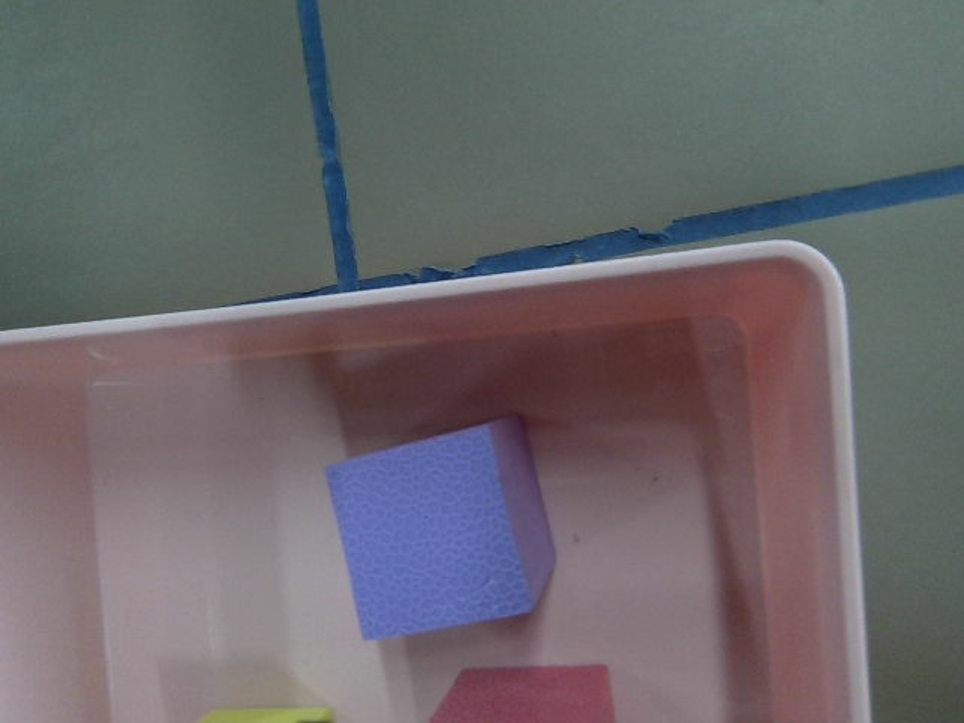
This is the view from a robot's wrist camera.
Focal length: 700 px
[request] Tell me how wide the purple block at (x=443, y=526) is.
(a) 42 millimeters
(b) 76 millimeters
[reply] b
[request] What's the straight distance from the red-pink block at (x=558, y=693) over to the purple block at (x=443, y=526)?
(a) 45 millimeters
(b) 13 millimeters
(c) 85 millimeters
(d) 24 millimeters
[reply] c
